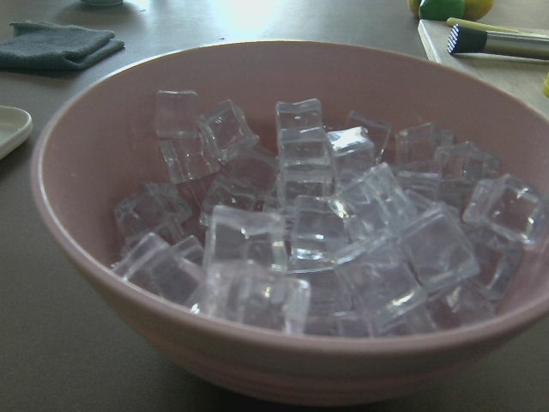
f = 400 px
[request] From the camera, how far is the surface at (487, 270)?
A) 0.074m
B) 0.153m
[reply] B
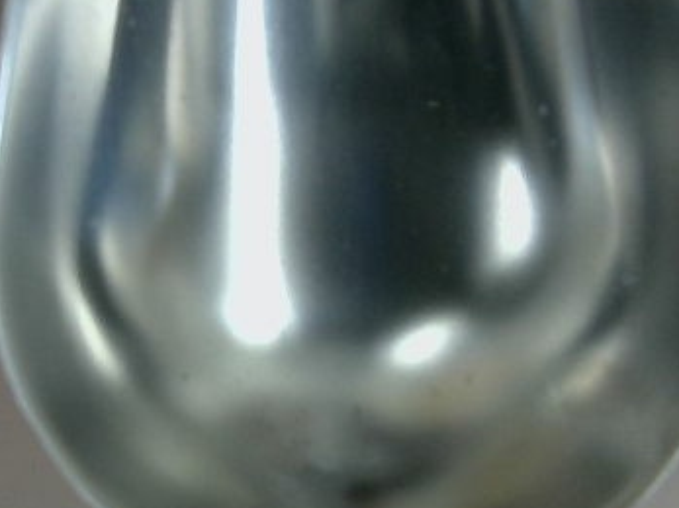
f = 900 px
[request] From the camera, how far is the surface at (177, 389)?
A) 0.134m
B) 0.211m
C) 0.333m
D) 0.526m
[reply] A
